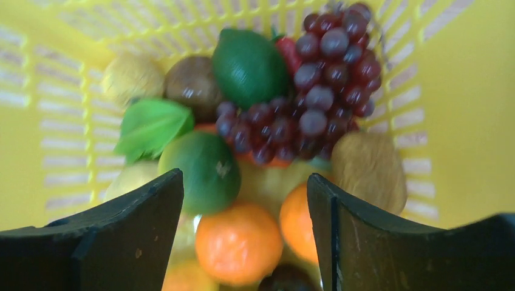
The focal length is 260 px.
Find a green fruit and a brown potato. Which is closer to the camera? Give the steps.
Green fruit: pixel (199, 154), depth ≈ 19.7 cm
Brown potato: pixel (365, 159), depth ≈ 17.4 cm
Compare the depths: 17.4 < 19.7
Answer: brown potato
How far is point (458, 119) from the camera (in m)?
0.13
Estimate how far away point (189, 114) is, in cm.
22.8
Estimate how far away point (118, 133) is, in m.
0.27
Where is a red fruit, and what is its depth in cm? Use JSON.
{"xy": [310, 20], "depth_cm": 21.7}
